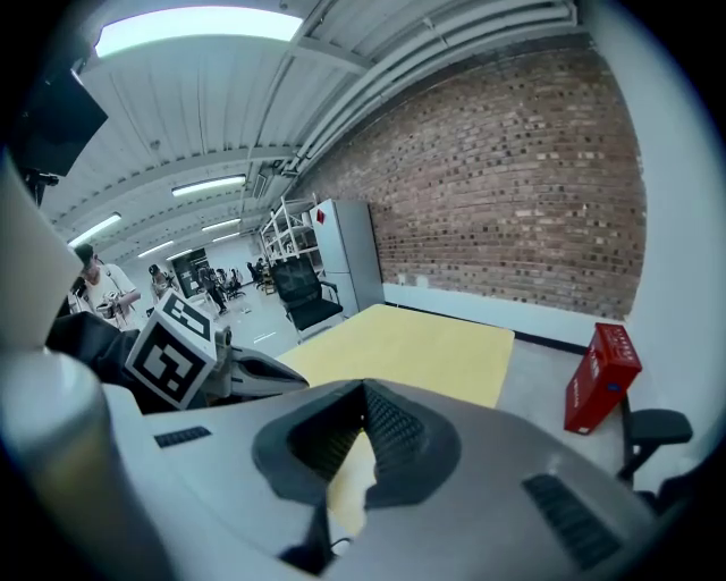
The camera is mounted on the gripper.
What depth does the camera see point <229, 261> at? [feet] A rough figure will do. Point <229, 261> sits about 15 feet away.
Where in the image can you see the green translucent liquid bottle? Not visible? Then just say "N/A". N/A
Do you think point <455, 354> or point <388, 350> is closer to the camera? Point <455, 354> sits closer.
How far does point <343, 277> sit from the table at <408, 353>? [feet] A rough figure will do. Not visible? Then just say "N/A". Straight line: 5 feet.
